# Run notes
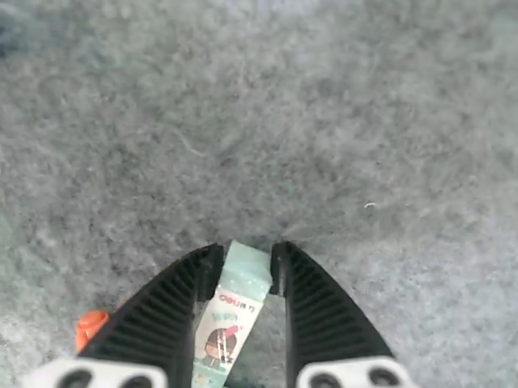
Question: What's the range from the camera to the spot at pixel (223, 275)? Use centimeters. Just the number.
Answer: 12

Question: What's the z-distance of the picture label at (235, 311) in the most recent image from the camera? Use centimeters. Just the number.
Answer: 12

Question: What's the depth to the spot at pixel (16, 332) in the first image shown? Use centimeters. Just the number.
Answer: 16

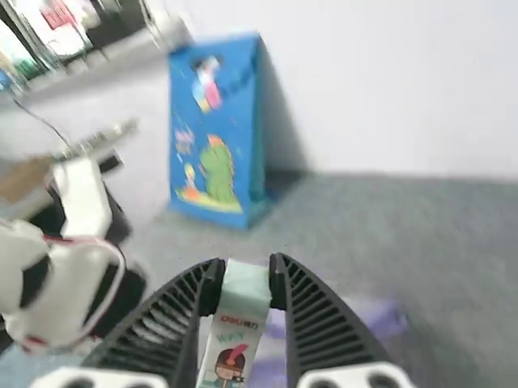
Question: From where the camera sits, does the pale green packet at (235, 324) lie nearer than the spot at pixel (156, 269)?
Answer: Yes.

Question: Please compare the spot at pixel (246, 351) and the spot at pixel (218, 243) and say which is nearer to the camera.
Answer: spot at pixel (246, 351)

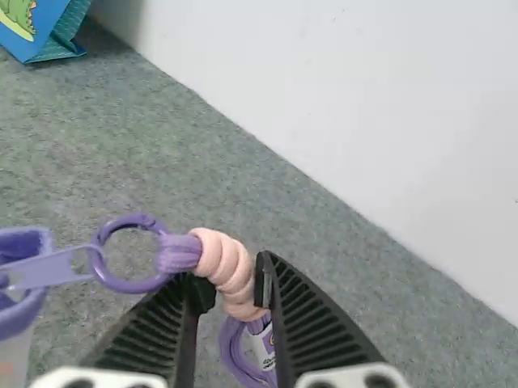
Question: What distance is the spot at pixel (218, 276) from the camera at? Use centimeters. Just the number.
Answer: 11

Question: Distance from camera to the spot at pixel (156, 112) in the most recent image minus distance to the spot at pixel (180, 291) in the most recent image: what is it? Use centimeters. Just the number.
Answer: 34

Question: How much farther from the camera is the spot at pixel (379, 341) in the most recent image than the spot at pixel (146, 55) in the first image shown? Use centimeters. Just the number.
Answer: 24

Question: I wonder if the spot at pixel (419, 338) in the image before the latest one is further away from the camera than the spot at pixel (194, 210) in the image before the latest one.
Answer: No.

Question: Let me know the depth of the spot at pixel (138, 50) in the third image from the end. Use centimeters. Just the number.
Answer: 12

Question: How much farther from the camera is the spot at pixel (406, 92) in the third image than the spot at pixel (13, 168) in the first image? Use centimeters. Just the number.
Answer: 23

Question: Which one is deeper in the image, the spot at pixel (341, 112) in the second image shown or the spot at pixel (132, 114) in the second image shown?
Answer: spot at pixel (132, 114) in the second image shown

